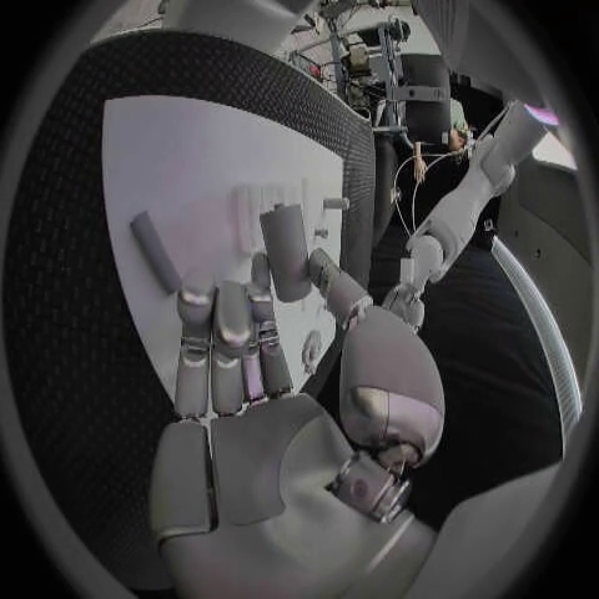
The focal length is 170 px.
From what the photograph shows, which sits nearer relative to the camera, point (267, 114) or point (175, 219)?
point (175, 219)

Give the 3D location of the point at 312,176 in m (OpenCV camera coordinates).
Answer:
(0.027, -0.151, 0.232)

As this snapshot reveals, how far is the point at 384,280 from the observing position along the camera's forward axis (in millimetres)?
1556

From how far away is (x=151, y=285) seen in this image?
99 mm

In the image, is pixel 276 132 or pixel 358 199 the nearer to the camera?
pixel 276 132

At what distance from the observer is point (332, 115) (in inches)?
9.84

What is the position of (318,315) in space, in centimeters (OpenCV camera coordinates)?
(4.9, 2.7, 34.2)

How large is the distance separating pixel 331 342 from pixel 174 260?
0.411 m

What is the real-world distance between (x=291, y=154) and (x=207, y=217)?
133mm

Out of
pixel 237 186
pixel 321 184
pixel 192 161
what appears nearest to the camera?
pixel 192 161

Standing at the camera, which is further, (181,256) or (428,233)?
(428,233)

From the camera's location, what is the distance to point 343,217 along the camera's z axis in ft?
1.207

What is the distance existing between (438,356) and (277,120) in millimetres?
1172

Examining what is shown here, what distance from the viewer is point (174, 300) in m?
0.118

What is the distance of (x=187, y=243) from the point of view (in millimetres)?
118

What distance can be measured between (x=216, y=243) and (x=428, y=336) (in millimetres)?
1239

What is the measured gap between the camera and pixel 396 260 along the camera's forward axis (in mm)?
1753

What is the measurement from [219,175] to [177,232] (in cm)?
5.4

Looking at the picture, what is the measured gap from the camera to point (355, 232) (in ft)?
1.505

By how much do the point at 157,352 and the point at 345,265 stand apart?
420 mm

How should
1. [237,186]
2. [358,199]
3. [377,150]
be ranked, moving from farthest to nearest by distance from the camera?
[377,150] > [358,199] > [237,186]

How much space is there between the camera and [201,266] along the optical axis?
5.19 inches

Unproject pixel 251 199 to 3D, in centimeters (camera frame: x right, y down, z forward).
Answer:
(-4.5, -8.2, 15.8)
